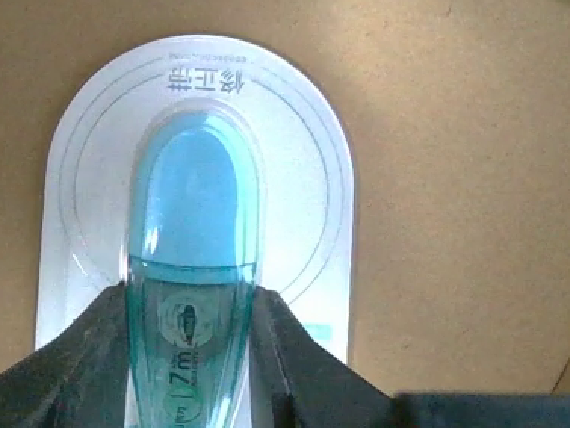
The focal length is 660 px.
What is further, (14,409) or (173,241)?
(173,241)

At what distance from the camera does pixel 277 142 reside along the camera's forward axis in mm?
152

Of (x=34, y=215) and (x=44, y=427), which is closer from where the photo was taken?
(x=44, y=427)

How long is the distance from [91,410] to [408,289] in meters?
0.09

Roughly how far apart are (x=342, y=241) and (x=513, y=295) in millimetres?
43

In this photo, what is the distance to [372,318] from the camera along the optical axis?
6.31 inches

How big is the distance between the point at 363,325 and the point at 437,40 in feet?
0.23

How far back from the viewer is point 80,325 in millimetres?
114

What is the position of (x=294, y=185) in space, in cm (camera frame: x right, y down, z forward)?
(0.2, -0.7, 15.4)

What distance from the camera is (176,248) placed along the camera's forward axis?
13.8cm

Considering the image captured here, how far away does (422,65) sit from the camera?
15.3 centimetres

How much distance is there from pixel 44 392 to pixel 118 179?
0.07m

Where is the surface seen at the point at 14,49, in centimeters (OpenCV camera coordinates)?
(-6.2, -3.8, 14.5)

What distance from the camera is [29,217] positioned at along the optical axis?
5.91 inches

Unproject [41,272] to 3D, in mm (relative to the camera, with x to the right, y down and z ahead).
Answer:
(-58, 14, 152)

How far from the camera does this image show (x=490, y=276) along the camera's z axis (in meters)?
0.16

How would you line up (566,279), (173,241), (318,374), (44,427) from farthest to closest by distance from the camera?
1. (566,279)
2. (173,241)
3. (318,374)
4. (44,427)

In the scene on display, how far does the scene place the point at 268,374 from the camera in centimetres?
9.6

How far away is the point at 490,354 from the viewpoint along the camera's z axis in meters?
0.16

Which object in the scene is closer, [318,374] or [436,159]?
[318,374]

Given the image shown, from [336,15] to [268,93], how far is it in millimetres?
23

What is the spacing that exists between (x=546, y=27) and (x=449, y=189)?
0.04m

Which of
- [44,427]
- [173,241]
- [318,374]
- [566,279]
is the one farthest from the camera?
[566,279]
